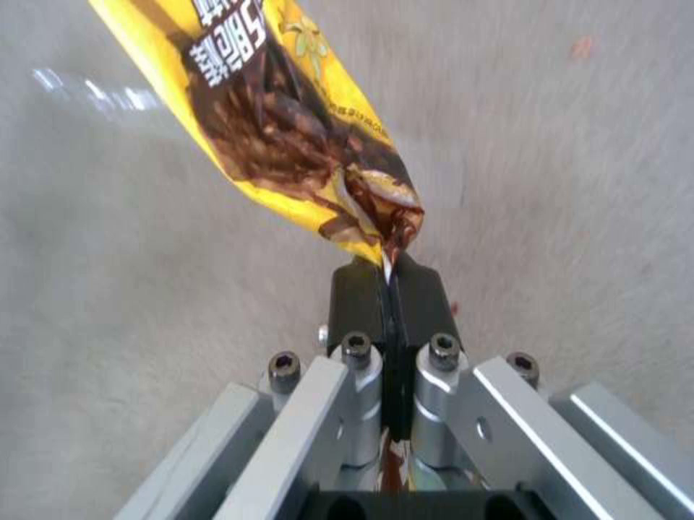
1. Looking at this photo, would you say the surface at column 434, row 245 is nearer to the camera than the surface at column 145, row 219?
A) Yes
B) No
A
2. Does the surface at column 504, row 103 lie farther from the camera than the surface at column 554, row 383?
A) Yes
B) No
A
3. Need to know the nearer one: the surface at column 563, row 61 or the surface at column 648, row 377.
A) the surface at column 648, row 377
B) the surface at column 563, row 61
A
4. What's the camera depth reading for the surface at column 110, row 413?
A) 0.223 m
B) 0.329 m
B
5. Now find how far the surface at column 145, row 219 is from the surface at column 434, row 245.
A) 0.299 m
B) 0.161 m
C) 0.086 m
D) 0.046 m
A
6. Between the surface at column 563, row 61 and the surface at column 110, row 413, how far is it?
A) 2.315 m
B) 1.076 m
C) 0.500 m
C
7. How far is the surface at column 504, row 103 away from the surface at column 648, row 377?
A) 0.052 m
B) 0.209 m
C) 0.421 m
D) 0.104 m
B
